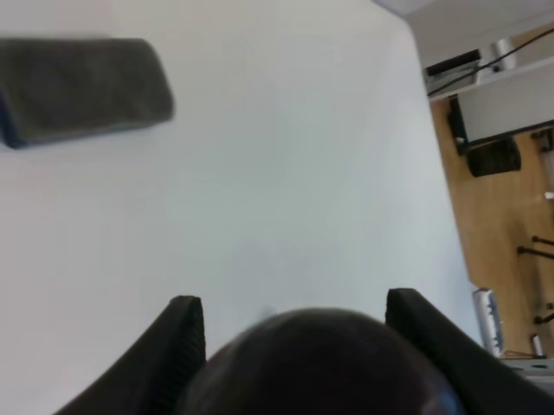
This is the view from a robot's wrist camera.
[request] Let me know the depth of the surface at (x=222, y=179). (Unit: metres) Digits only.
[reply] 0.410
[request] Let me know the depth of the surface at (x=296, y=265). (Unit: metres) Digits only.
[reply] 0.464
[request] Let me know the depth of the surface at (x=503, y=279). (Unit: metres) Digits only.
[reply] 3.306
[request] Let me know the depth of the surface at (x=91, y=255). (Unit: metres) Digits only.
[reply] 0.305
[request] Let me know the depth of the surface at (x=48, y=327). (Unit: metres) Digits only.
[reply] 0.276
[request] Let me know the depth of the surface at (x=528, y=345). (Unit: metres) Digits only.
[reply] 3.454
